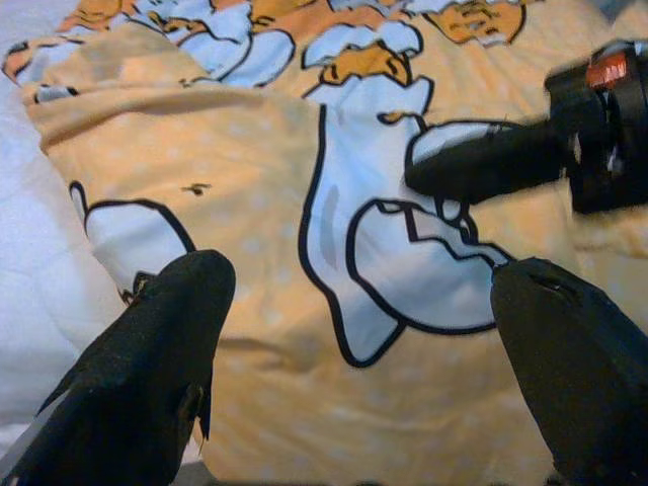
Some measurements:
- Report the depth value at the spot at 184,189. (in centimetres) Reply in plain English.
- The camera is separated from the spot at 184,189 by 27.8 cm.
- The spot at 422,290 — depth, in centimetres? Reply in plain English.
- In camera coordinates, the spot at 422,290 has a depth of 25.9 cm.
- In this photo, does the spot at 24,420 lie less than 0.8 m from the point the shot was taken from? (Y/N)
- Y
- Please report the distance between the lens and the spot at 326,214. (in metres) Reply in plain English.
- From the lens, the spot at 326,214 is about 0.286 m away.
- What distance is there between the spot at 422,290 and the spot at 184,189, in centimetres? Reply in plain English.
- The real-world distance between the spot at 422,290 and the spot at 184,189 is approximately 17.1 cm.
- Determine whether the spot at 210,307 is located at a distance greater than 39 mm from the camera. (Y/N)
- Y
